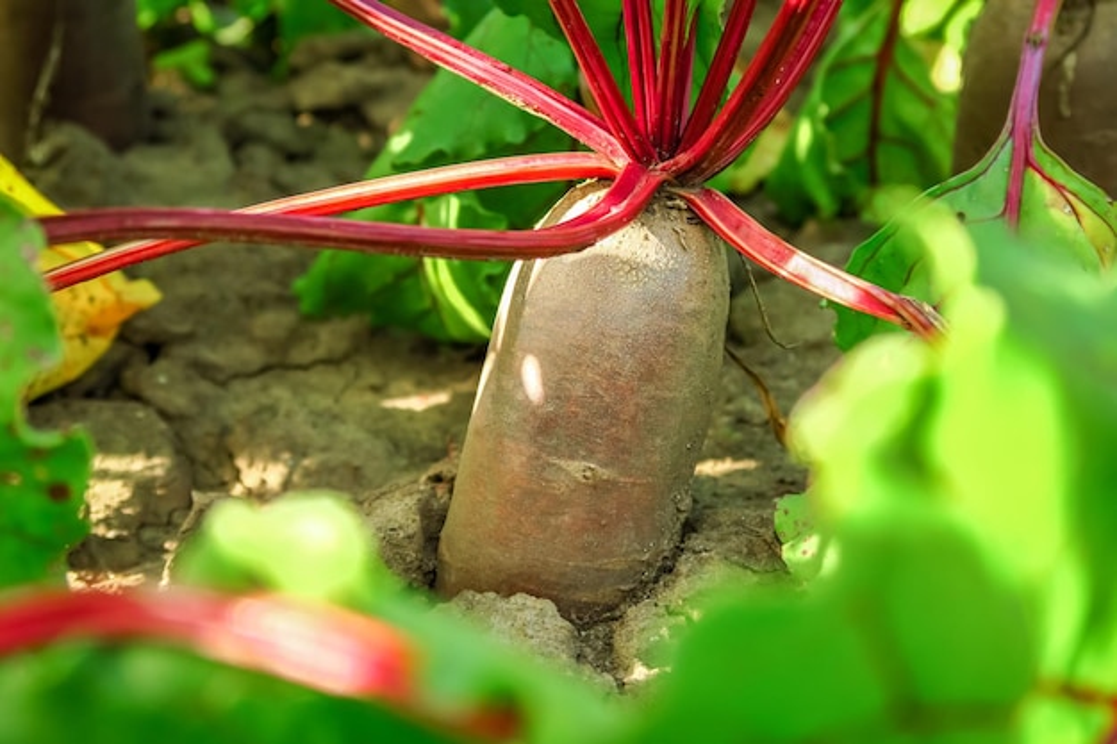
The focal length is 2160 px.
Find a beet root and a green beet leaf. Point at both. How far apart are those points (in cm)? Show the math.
Beet root: pixel (591, 416), depth ≈ 59.1 cm
Green beet leaf: pixel (286, 548), depth ≈ 39.7 cm
Difference in the image plane ≈ 6.3 cm
Depth difference = 59.1 - 39.7 = 19.4 cm
Straight-line distance = sqrt(difference in the image plane^2 + depth difference^2) = sqrt(6.3^2 + 19.4^2) = 20.4 cm
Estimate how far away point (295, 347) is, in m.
0.794
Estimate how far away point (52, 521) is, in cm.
48.4
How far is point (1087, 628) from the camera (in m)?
0.408
